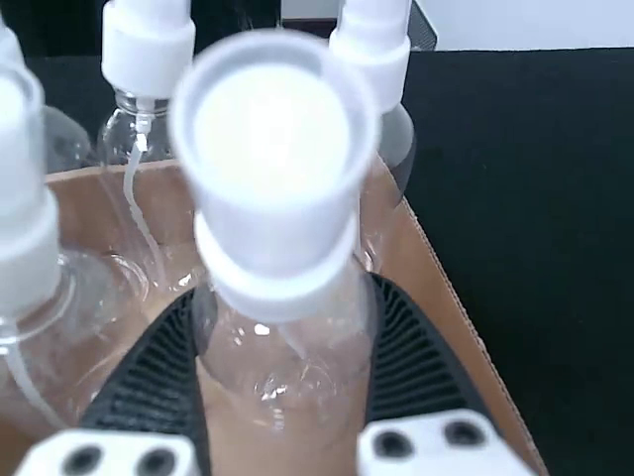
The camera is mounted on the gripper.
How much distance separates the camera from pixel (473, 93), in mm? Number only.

325

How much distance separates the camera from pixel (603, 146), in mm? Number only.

303

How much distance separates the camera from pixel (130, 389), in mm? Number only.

91

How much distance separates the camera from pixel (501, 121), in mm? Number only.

308

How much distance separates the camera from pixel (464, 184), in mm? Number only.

266

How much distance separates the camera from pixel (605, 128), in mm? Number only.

315

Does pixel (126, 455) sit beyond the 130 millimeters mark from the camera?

no

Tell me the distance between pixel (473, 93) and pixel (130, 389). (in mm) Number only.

309

